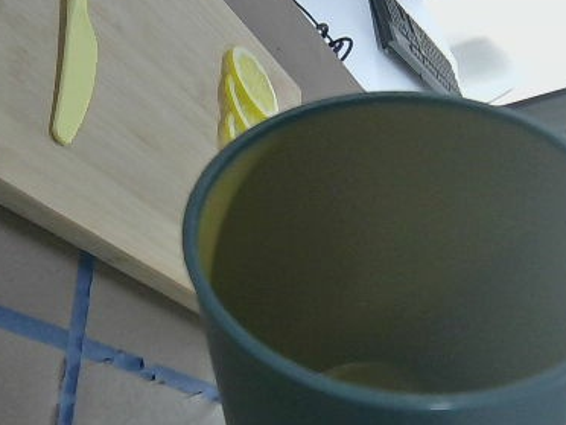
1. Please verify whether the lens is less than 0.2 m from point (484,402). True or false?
True
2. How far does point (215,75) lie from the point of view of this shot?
0.50 m
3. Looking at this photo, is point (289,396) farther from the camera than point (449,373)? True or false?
False
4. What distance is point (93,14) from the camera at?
0.40 m
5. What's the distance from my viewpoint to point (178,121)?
0.45 m
